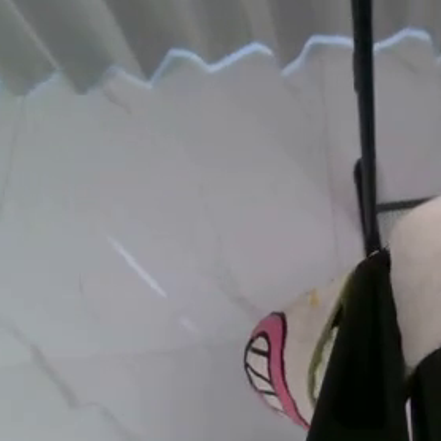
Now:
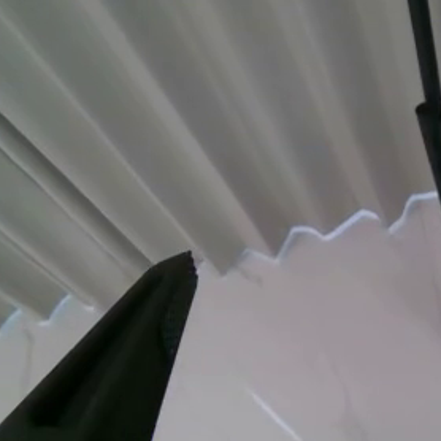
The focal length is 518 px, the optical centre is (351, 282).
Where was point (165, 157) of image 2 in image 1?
out of view
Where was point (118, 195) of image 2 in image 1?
out of view
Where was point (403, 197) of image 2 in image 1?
[303, 37]
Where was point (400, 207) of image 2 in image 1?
[298, 47]
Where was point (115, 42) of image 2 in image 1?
out of view
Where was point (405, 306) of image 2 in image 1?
[292, 158]
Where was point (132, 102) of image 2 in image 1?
out of view
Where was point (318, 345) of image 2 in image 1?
[191, 187]
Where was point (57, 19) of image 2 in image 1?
out of view
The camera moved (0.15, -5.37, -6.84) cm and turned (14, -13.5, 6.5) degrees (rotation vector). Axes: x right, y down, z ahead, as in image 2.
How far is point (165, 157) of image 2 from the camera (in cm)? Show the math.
Same point in image 1: out of view, so can't triangulate
Estimated depth ≈ 130.9 cm
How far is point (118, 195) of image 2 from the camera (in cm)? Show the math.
Same point in image 1: out of view, so can't triangulate
Estimated depth ≈ 137.5 cm
